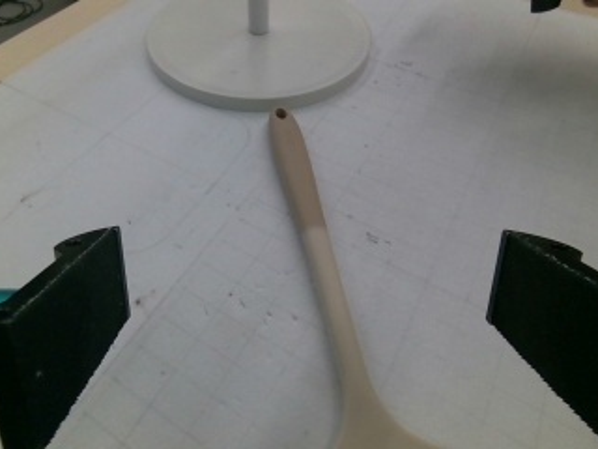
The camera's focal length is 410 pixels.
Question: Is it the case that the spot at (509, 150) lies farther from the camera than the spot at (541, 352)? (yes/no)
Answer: Yes

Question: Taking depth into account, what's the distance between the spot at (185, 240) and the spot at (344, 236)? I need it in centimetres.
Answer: 10.0

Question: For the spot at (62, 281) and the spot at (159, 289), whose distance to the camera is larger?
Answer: spot at (159, 289)

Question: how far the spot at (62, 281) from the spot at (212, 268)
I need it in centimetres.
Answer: 17.1

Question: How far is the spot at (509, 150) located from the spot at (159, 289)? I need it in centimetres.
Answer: 27.0

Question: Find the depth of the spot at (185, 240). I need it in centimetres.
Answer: 24.9

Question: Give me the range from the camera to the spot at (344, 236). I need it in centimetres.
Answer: 26.0

